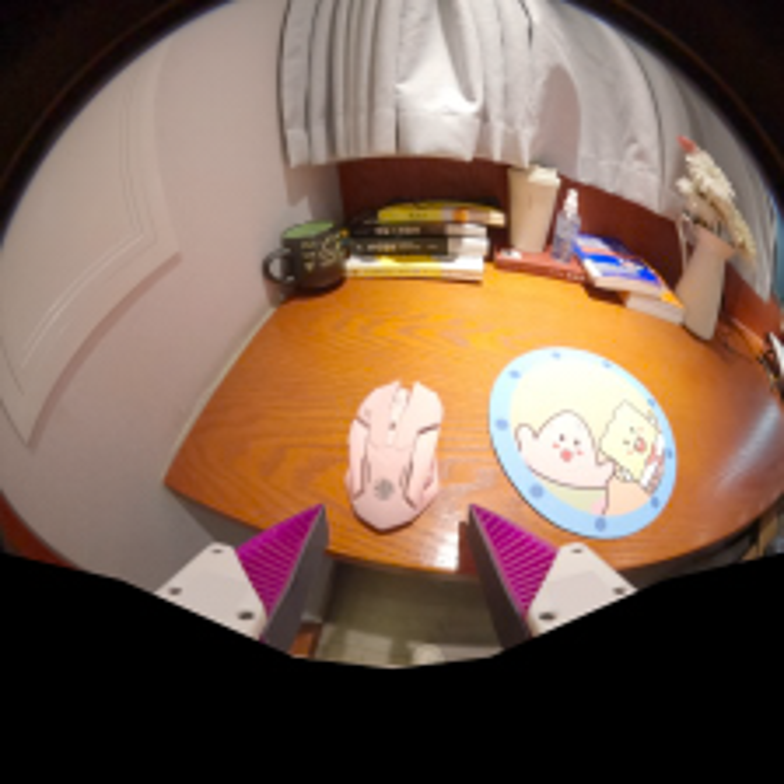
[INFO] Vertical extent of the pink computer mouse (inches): 1.6
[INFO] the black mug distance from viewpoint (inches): 14.7
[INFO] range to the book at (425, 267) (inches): 16.6
